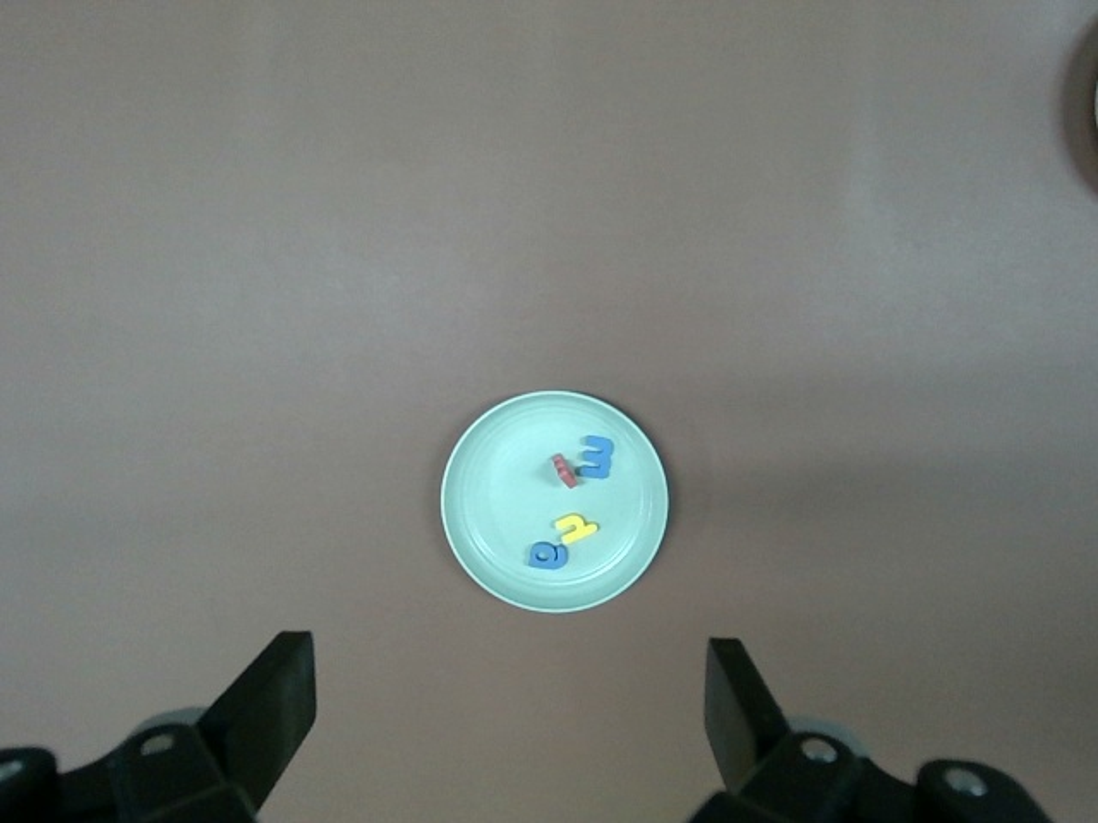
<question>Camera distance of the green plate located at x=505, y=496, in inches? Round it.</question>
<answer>roughly 24 in</answer>
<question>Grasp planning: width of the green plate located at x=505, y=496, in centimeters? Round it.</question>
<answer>roughly 20 cm</answer>
